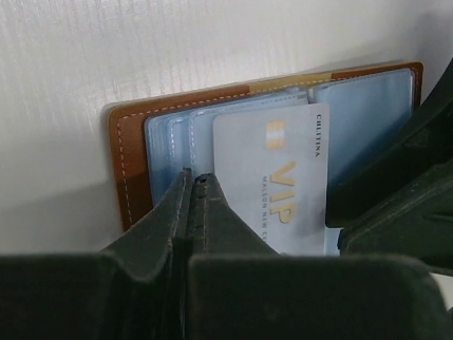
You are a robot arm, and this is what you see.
### Give me the range from the camera to the thin grey credit card seen at [270, 151]. Report lengths in centimeters.
16.4

### Say whether the arm needs to shift left or right to align with the thin grey credit card seen at [270, 151].
right

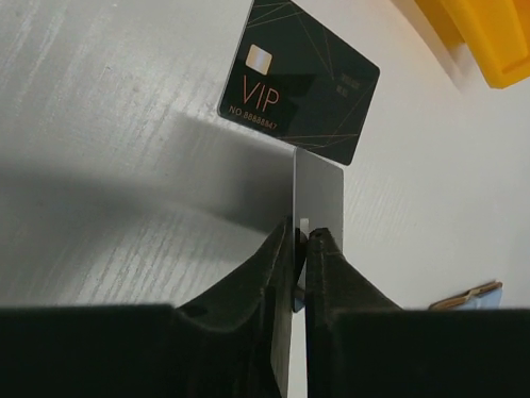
### Give me the range from the camera to the black VIP credit card. Report lengths in centimeters.
18.0

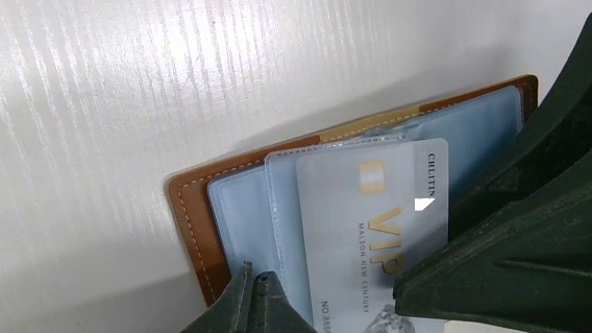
### Give me the range from the camera to the card. Report lengths in centimeters.
14.3

